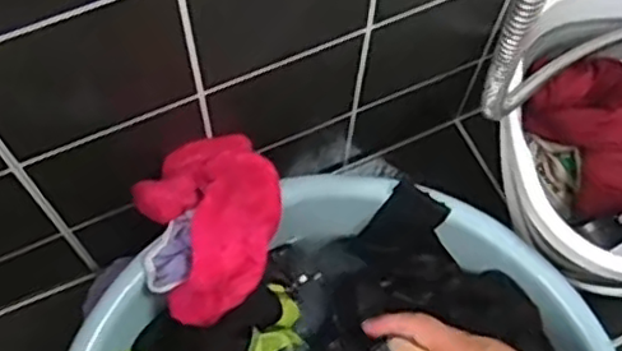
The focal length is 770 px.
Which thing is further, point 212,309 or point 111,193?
point 111,193

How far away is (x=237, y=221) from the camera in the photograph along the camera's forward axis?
621 millimetres

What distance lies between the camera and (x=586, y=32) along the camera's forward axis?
744mm

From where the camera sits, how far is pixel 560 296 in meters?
0.650

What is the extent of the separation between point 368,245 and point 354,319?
0.279ft

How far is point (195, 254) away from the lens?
1.987 ft

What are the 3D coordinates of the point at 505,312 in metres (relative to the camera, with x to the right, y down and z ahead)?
(0.165, 0.116, 0.666)

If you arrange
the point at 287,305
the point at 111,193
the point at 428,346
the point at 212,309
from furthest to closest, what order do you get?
the point at 111,193 → the point at 287,305 → the point at 212,309 → the point at 428,346

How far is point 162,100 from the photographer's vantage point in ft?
1.934

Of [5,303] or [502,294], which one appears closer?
[502,294]

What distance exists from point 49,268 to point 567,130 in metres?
0.573

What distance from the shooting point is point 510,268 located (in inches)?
26.49

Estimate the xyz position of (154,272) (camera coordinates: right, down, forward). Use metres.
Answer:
(-0.127, 0.079, 0.628)

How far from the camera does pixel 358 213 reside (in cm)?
69.8

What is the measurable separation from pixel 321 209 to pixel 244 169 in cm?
9.5

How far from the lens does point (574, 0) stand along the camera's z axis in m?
0.726

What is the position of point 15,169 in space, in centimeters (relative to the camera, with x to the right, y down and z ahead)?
(-22.4, -0.5, 58.2)

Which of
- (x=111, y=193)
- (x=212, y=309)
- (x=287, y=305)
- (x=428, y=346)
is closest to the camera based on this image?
(x=428, y=346)

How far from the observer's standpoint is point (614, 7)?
730 mm

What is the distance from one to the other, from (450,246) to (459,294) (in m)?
0.054

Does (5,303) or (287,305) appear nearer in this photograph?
(287,305)

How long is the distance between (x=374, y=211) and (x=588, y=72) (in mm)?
254
